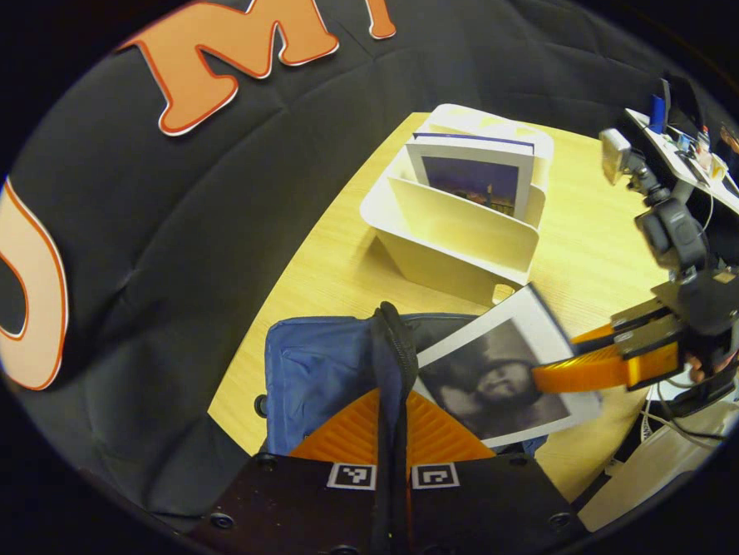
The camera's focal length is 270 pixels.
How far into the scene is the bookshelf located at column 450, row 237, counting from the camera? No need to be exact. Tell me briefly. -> Close to 15 in.
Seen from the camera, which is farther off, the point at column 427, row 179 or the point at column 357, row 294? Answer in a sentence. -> I'd go with the point at column 357, row 294.
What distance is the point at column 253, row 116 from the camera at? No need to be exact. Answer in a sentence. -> It's about 12 in away.
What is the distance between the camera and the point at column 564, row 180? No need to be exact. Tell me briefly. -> Roughly 17 in.
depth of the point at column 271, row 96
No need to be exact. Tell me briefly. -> Depth: 12 in.
